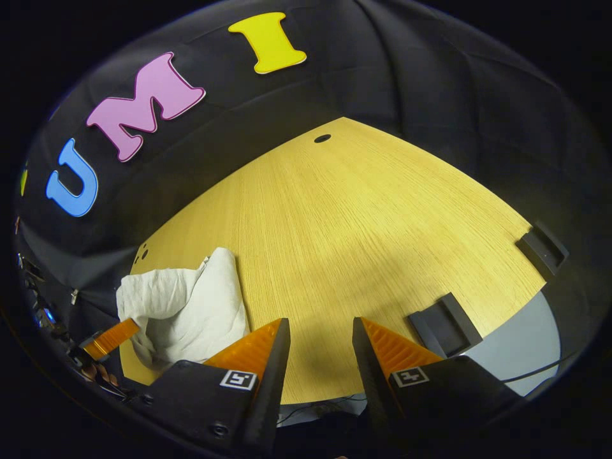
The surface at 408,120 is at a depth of 0.516m.
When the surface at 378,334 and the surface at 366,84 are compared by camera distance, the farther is the surface at 366,84.
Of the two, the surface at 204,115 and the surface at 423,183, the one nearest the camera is the surface at 423,183.
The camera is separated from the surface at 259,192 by 0.474m.
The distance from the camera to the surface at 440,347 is 0.135m.
